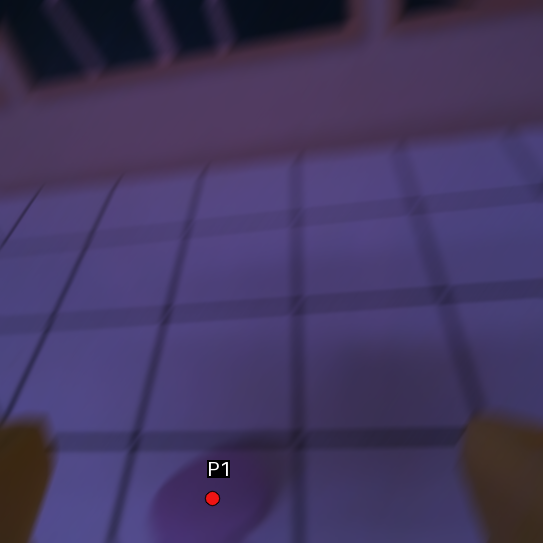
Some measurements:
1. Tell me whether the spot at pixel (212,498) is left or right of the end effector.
Left.
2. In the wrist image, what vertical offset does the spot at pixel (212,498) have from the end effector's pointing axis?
Down by 121 millimeters.
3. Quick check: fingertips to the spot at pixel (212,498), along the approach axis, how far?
77 millimeters.
